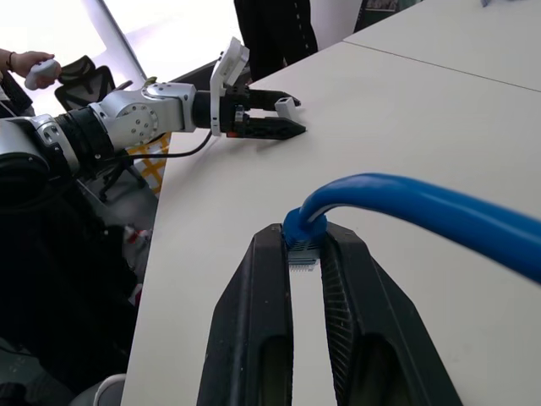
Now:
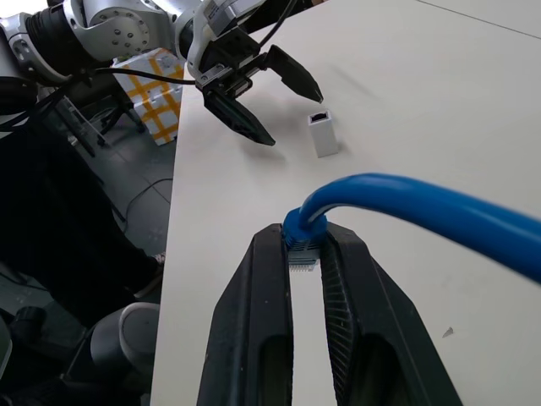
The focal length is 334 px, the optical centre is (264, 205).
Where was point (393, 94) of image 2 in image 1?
[369, 140]
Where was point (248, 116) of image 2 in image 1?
moved
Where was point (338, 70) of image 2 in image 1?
[318, 121]
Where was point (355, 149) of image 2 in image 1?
hidden
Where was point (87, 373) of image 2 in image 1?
out of view
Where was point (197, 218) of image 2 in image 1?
[179, 273]
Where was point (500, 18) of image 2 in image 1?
[465, 66]
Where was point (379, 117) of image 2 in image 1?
[357, 164]
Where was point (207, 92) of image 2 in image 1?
moved
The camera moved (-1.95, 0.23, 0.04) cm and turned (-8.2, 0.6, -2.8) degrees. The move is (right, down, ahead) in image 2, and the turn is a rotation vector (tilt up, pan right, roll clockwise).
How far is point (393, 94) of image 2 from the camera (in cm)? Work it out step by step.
Match in image 1: (369, 140)
Lens distortion: small
Without the rotation = (369, 140) rotated by (8.2, -0.6, 2.8) degrees = (373, 94)
Parallax in x = 373 - 393 = -20 px
Pixels from centre = 373 - 264 = 109 px
Depth = (focal length * move right - pixels from centre * move ahead) / parallax = (334 * (-1.95) - 109 * 0.04) / (-20) = (-651.3 - 4.36) / (-20) = -655.66 / (-20) = 32.8 cm
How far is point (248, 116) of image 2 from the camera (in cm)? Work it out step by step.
Match in image 1: it moved, so can't triangulate
Depth by eye: about 29.8 cm
